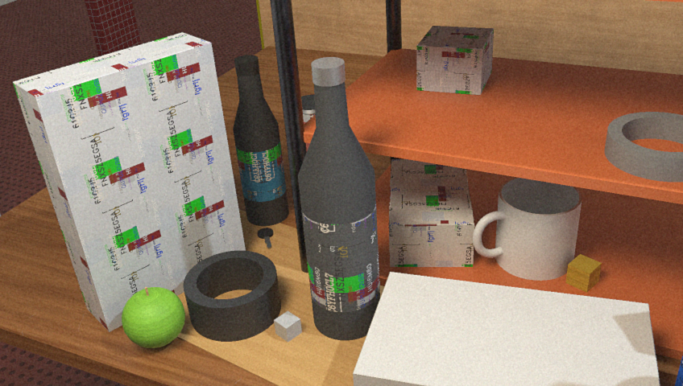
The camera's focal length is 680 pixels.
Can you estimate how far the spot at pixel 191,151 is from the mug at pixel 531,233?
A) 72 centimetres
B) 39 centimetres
B
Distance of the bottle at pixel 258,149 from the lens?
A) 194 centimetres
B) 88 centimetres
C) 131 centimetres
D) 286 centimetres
B
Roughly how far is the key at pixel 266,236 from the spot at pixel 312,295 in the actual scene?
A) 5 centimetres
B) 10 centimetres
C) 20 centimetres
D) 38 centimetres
C
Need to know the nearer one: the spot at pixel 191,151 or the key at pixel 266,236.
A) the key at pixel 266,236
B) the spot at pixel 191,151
B
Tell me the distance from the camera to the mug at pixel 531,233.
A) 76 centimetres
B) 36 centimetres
A
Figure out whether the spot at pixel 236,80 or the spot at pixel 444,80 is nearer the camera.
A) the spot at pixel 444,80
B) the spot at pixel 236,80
A
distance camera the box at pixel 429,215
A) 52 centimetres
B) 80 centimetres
B
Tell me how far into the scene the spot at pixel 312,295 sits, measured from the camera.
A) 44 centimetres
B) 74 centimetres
B
